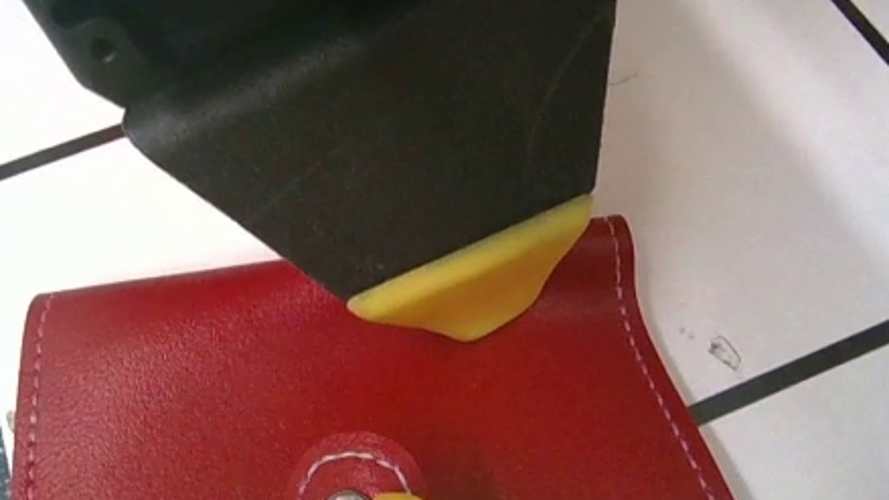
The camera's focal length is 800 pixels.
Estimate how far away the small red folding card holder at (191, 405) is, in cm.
13.3
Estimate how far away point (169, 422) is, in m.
0.133
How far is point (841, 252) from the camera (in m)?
0.153
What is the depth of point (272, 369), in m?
0.137
